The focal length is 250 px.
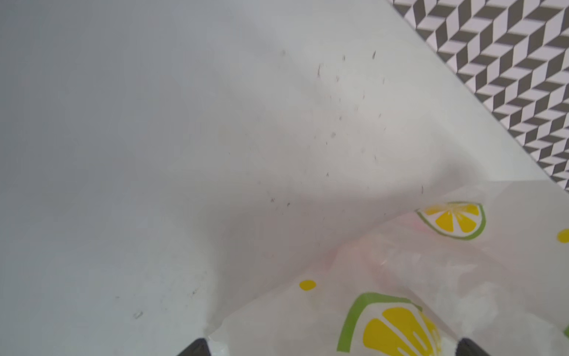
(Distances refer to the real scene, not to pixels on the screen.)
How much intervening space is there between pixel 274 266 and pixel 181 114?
0.468 feet

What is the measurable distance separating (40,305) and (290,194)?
0.577ft

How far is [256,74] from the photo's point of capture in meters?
0.263

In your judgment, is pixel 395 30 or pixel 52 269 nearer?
pixel 52 269

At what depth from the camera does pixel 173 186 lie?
0.208m

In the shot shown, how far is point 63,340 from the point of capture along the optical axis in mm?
164

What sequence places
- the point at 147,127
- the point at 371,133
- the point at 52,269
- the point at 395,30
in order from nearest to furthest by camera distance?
the point at 52,269 → the point at 147,127 → the point at 371,133 → the point at 395,30

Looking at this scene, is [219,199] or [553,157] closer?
[219,199]

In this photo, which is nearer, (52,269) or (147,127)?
(52,269)

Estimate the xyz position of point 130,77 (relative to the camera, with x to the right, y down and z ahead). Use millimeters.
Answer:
(-116, -70, 224)

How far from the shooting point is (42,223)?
0.179m

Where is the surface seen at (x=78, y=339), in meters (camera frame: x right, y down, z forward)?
(-0.125, 0.094, 0.166)

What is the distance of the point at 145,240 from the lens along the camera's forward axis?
19.2 centimetres

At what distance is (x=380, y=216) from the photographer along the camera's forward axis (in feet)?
0.857

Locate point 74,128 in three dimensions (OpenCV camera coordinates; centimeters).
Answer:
(-14.2, -2.9, 20.1)

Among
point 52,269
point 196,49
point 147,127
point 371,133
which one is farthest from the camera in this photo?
point 371,133

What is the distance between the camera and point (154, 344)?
174mm

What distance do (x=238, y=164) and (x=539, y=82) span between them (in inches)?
18.24

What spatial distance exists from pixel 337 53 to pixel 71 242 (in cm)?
29.8

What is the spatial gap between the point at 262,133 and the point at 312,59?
11.1 cm

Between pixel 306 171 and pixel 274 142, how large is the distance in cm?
4.0

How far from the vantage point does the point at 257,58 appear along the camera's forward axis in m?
0.268

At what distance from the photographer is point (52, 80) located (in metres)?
0.207
